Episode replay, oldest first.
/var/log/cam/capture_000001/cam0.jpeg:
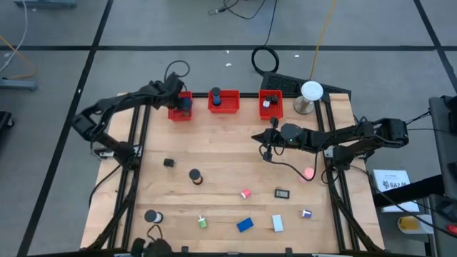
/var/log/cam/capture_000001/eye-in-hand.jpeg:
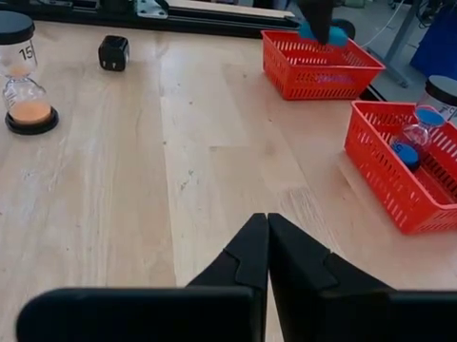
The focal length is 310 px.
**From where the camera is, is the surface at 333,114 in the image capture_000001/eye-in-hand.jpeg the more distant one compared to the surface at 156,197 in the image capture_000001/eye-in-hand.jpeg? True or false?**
true

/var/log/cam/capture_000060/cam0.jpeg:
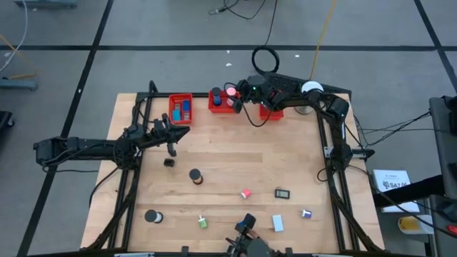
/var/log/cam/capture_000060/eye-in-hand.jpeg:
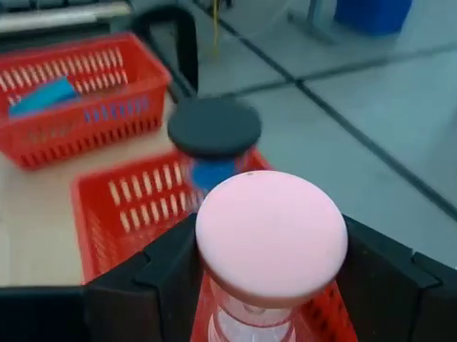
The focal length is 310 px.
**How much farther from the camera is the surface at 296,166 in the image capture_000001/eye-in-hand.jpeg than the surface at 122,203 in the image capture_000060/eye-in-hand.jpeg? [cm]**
12.9 cm

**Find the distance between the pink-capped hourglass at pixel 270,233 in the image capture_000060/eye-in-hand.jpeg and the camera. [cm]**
8.4 cm

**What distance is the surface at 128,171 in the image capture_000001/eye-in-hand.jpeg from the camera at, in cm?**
28.9 cm

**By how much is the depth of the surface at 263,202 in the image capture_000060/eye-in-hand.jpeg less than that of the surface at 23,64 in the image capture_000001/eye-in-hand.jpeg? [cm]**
18.0 cm

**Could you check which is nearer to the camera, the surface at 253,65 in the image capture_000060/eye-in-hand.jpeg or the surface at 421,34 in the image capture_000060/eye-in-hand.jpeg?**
the surface at 253,65 in the image capture_000060/eye-in-hand.jpeg

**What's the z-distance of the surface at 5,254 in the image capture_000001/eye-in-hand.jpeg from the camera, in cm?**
21.6 cm

